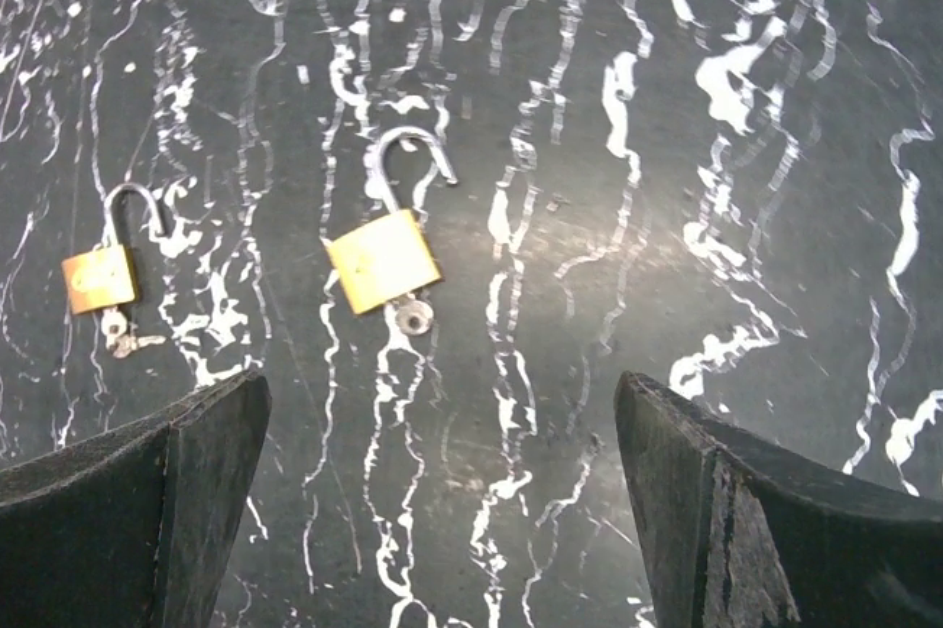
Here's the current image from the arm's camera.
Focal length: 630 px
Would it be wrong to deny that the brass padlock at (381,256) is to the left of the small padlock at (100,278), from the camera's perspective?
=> No.
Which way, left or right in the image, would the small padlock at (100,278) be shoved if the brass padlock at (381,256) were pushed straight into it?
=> Left.
